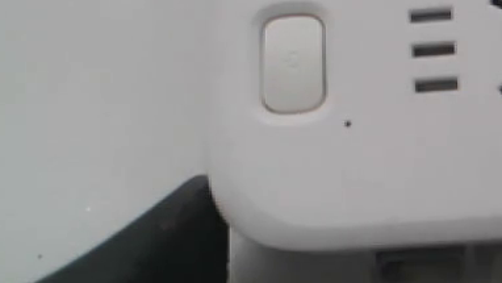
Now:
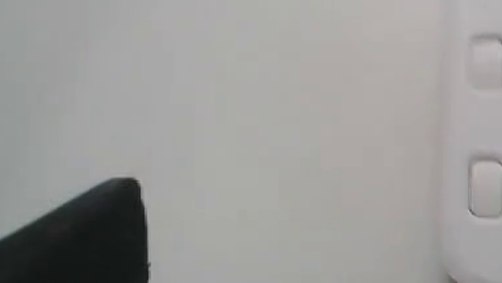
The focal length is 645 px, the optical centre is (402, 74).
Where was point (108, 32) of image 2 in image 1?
out of view
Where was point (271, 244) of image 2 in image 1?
out of view
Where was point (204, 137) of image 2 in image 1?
out of view
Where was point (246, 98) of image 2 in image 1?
out of view
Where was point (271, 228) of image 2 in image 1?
out of view
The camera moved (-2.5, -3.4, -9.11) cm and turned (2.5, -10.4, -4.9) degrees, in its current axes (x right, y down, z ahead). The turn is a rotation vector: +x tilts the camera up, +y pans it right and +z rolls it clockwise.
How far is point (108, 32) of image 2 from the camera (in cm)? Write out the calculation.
Same point in image 1: out of view, so can't triangulate
Estimated depth: about 30.2 cm
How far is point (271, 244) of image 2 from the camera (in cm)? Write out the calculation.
Same point in image 1: out of view, so can't triangulate
Estimated depth: about 25.2 cm
